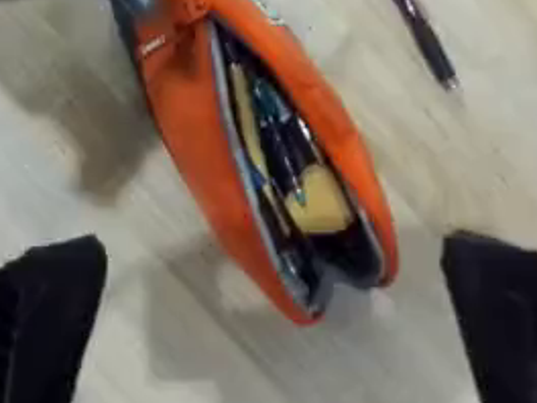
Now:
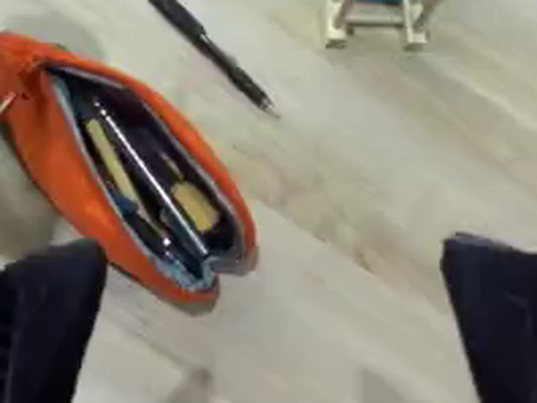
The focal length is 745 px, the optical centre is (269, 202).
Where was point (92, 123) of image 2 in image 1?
[239, 74]
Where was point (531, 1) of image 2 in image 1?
out of view
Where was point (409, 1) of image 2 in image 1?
out of view
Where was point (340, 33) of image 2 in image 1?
out of view
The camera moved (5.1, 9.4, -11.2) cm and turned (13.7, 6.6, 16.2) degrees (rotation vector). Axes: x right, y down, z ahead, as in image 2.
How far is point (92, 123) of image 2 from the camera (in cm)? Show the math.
Same point in image 1: (239, 74)
Lens distortion: small
With the camera's turn undone = (239, 74) rotated by (-13.7, -6.6, -16.2) degrees = (144, 276)
Parallax in y = 276 - 123 = 153 px
Pixels from centre = 276 - 202 = 74 px
Depth = (focal length * move down - pixels from centre * move ahead) / parallax = (745 * 9.4 - 74 * (-11.2)) / 153 = (7003 - (-828.8)) / 153 = 7831.8 / 153 = 51.2 cm
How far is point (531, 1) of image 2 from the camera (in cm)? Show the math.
Same point in image 1: out of view, so can't triangulate
Depth by eye ~ 65.3 cm
